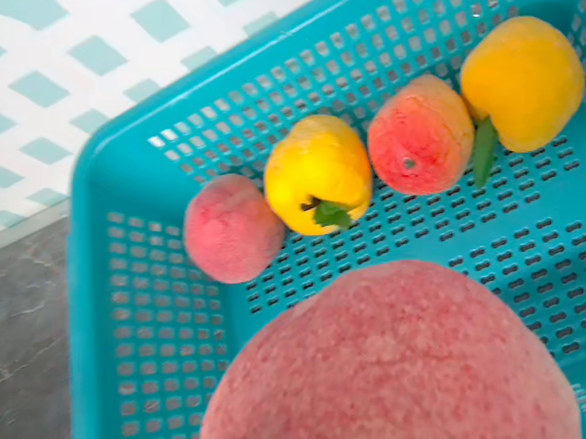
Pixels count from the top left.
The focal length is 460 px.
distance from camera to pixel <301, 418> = 0.074 metres
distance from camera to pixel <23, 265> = 0.518 metres
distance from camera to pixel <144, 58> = 0.418 metres
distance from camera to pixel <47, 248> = 0.509 metres
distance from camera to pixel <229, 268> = 0.331 metres
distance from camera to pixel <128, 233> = 0.338 metres
